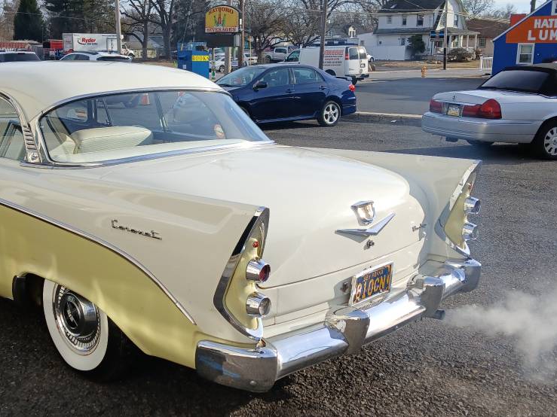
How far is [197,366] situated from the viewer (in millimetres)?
2704

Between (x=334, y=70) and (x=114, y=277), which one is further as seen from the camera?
(x=334, y=70)

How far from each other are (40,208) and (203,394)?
47.2 inches

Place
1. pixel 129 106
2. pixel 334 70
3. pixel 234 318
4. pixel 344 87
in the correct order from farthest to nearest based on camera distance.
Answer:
pixel 334 70
pixel 344 87
pixel 129 106
pixel 234 318

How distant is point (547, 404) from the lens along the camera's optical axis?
3382 millimetres

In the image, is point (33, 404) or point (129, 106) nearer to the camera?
point (33, 404)

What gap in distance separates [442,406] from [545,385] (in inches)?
24.8

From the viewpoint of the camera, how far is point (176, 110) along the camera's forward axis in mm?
4182

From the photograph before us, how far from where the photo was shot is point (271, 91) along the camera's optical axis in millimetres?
14865

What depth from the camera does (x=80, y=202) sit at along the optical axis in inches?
123

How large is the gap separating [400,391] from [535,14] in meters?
31.5

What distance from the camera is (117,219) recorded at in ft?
9.59

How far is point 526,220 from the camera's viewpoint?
6.91 meters

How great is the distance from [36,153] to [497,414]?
2.60m

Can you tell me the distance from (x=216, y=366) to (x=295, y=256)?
0.58 m

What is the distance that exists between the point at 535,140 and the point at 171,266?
8881 mm

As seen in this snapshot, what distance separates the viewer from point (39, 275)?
330 centimetres

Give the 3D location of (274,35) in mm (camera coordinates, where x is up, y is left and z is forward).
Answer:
(16337, 388, 65310)

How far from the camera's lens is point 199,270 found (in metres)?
2.65

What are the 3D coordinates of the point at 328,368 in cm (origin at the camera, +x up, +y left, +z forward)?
(-84, -26, 366)

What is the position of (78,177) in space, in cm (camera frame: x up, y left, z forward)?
(15, 97, 329)

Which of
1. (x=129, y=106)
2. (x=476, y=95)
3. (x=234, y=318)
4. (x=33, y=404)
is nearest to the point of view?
(x=234, y=318)

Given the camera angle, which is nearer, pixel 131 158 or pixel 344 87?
pixel 131 158
